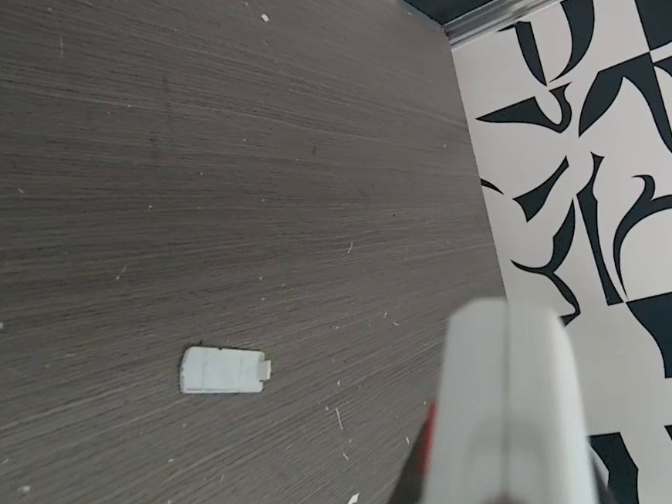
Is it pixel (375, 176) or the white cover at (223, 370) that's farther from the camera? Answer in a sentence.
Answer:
I think pixel (375, 176).
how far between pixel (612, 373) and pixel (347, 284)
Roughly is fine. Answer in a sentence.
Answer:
That's roughly 0.47 metres.
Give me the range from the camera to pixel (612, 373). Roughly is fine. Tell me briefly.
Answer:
Roughly 0.72 metres.
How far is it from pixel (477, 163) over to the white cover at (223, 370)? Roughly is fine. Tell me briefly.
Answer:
Looks like 0.58 metres.
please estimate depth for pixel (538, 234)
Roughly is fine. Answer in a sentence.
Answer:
That's 0.78 metres.
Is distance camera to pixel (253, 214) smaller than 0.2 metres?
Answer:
Nope.
